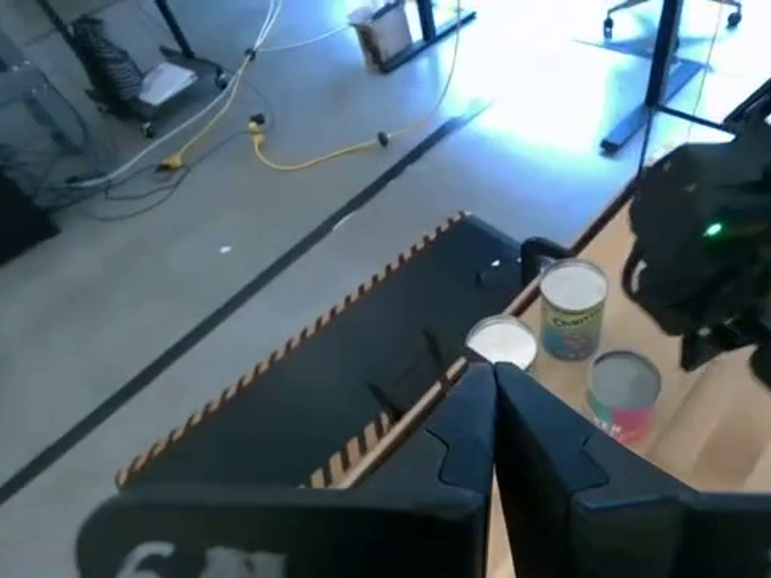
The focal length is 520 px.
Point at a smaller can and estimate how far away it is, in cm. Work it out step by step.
Location: (622, 395)
Endpoints: (588, 387), (655, 404)
Span in pixels = √((655 - 588)² + (404 - 387)²) = 69 px
True span ≈ 5.6 cm
Depth = focal length × true span / span in pixels = 520 × 5.6 / 69 = 42.2 cm
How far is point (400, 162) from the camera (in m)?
2.357
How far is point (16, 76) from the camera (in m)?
2.227
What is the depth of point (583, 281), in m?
0.527
